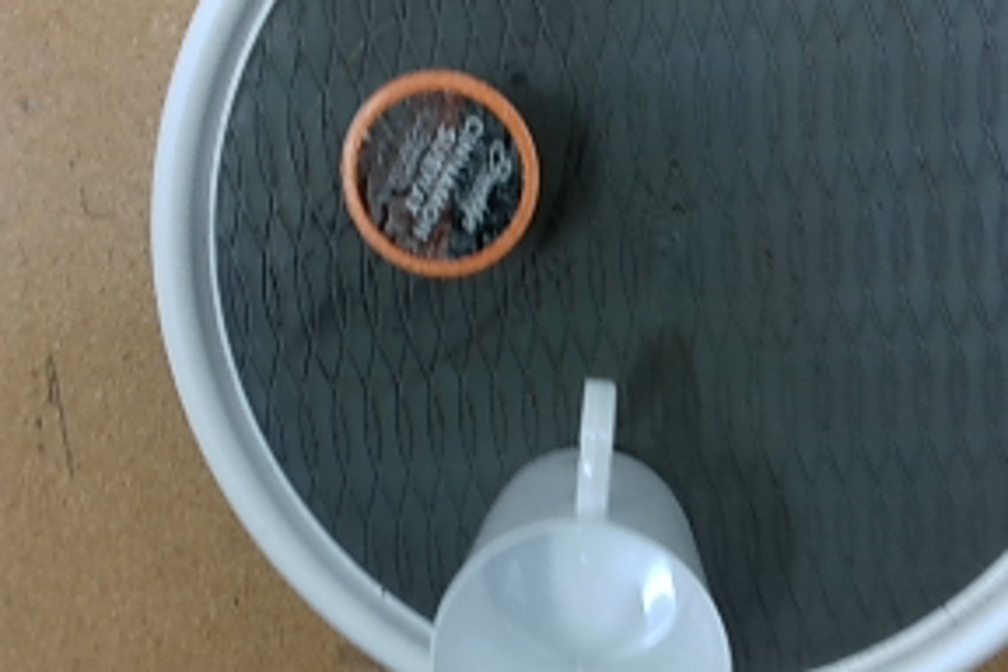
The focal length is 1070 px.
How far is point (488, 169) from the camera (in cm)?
27.4
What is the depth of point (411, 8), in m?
0.31
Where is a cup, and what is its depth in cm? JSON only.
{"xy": [582, 652], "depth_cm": 32.6}
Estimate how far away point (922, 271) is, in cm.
31.7
